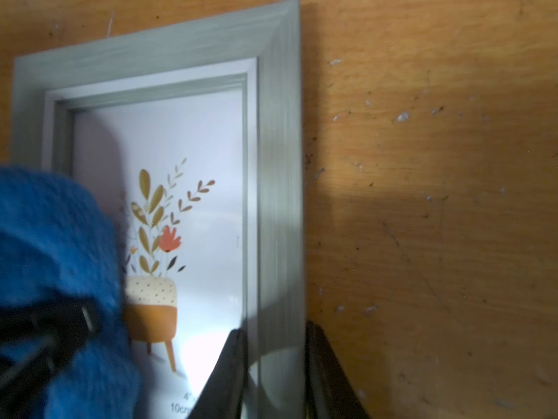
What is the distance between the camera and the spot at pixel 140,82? Looks like 10.1cm.
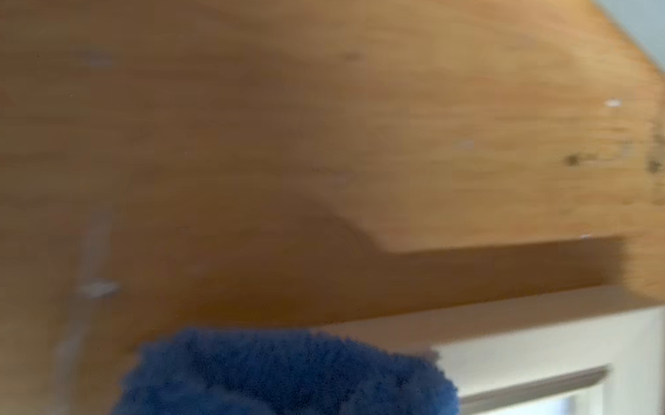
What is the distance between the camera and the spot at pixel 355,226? Looks like 11.4cm.
